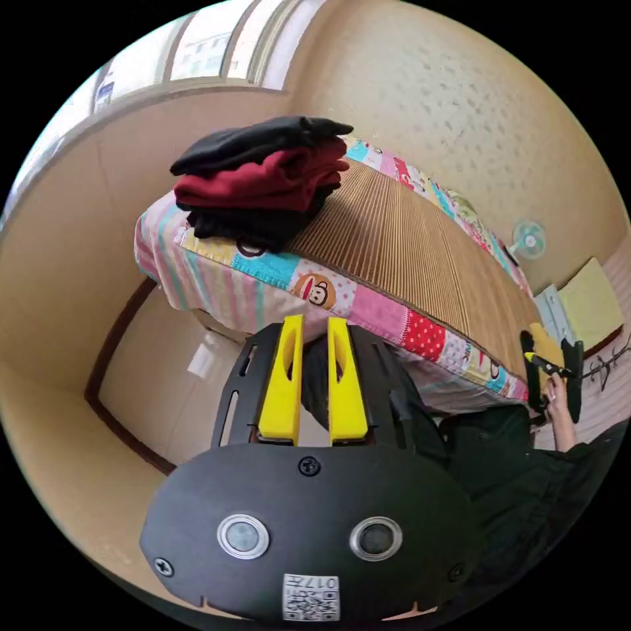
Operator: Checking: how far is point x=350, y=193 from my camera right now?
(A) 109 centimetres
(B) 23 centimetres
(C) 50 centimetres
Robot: C
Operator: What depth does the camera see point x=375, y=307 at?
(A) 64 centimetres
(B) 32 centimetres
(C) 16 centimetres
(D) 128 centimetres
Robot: B
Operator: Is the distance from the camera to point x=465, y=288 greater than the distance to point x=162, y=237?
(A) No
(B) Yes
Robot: B
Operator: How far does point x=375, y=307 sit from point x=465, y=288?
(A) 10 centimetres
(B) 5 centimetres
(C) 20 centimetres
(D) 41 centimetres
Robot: D
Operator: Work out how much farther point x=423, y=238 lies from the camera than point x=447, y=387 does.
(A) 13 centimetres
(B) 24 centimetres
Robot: A
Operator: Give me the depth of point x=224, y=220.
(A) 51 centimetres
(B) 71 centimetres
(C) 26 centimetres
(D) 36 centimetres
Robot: C
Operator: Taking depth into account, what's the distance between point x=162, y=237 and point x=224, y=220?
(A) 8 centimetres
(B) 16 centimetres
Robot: B
